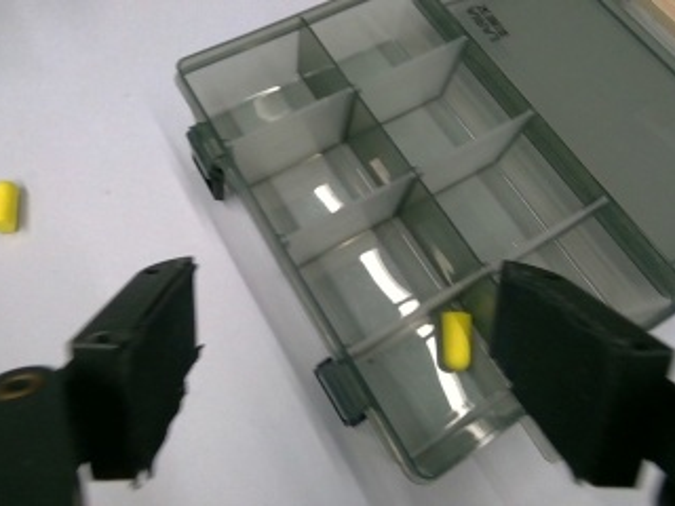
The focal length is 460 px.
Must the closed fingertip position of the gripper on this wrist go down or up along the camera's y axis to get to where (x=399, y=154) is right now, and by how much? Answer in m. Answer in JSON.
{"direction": "up", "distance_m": 0.048}

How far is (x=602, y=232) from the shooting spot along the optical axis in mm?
235

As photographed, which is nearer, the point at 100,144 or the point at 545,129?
the point at 545,129

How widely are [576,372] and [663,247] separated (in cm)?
19.7

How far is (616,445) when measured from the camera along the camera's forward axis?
7.2 cm

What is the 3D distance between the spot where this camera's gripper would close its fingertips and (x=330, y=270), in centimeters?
10.3

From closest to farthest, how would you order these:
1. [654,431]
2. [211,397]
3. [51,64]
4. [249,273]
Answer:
[654,431]
[211,397]
[249,273]
[51,64]

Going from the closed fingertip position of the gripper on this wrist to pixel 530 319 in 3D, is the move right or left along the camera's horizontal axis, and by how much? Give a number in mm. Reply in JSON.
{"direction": "right", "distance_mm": 37}

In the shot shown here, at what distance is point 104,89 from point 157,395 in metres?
0.224

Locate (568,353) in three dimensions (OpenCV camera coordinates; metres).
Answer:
(0.037, 0.016, 0.078)

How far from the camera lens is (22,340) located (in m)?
0.192

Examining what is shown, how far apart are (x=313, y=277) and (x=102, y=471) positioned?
150 mm

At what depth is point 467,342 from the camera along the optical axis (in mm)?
199

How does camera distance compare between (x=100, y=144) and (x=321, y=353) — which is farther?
(x=100, y=144)

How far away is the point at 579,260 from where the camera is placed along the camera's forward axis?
231 millimetres

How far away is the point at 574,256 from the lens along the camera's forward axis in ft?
0.758

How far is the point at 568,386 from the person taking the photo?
7.8 cm

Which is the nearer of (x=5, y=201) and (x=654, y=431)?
(x=654, y=431)

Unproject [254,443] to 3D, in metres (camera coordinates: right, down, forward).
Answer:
(-0.035, 0.079, 0.187)

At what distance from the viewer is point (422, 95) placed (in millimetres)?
243

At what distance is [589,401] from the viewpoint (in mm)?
73

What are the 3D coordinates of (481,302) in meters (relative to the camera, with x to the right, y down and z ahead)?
(0.059, 0.020, 0.194)

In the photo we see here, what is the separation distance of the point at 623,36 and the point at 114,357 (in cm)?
32.5

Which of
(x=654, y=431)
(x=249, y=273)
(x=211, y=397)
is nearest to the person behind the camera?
(x=654, y=431)

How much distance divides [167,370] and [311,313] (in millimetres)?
98

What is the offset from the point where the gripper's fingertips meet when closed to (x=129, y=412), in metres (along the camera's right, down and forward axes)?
(-0.030, 0.017, -0.048)

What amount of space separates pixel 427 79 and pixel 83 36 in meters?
0.196
